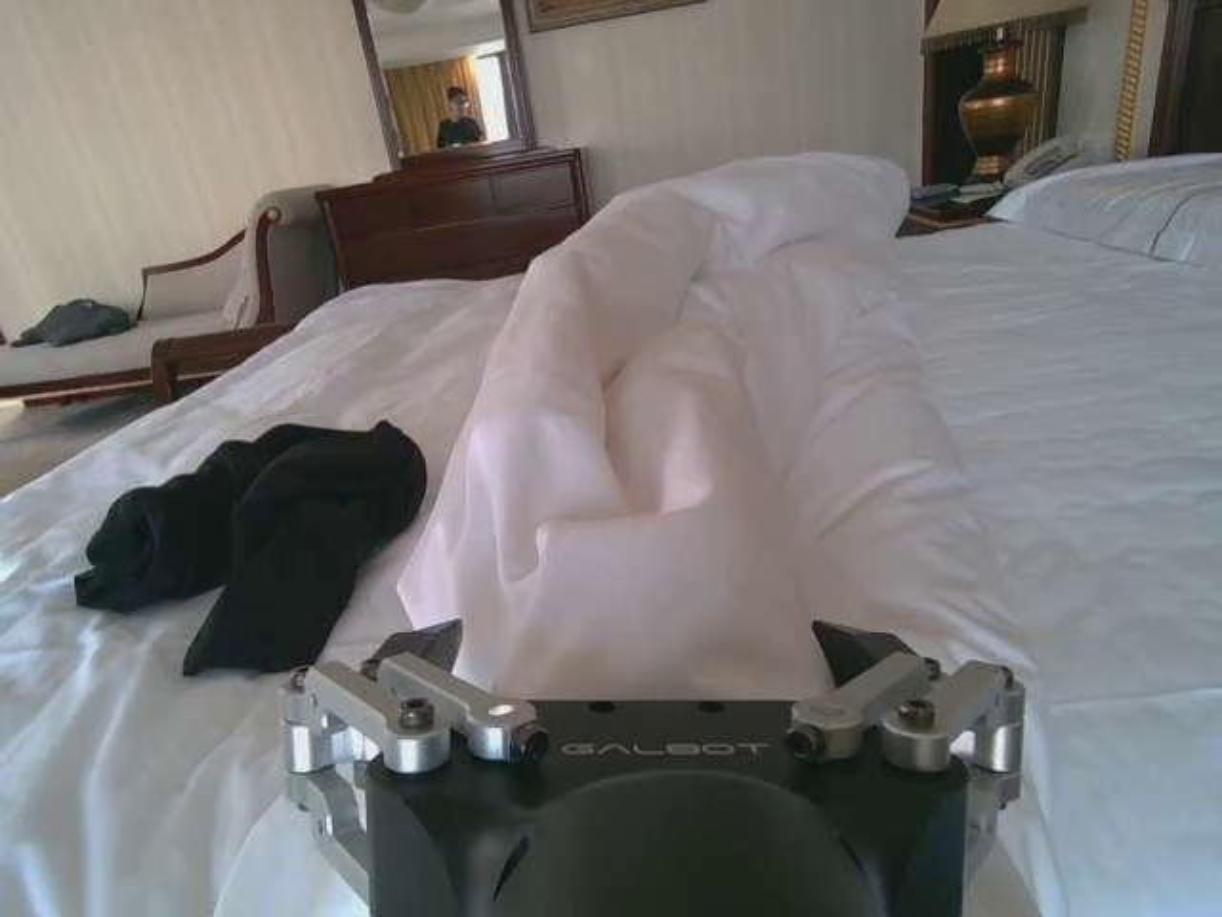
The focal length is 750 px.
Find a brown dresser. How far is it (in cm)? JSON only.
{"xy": [468, 218], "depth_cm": 320.4}
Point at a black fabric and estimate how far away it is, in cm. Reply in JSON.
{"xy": [83, 319], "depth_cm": 350.8}
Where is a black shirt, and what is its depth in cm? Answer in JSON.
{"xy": [461, 132], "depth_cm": 349.1}
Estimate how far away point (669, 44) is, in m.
3.335
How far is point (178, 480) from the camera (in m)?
0.607
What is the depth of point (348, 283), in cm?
333.8
